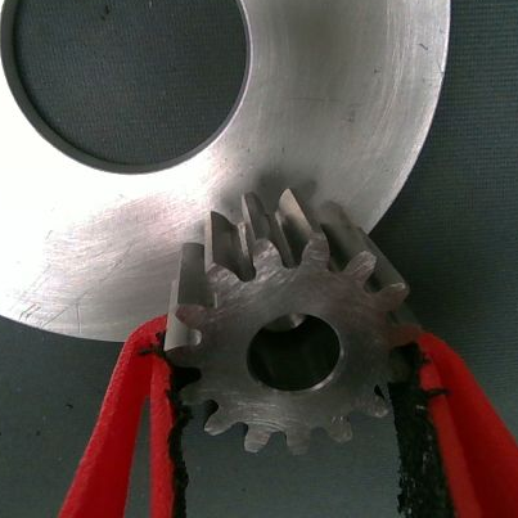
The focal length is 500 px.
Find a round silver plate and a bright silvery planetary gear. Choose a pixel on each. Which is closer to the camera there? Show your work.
Round silver plate: at (63, 244), depth ~ 11.8 cm
Bright silvery planetary gear: at (285, 302), depth ~ 7.9 cm
Compare the depths: 7.9 < 11.8
Answer: bright silvery planetary gear
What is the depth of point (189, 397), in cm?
8.3
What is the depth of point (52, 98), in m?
0.111
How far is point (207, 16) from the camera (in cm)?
10.9
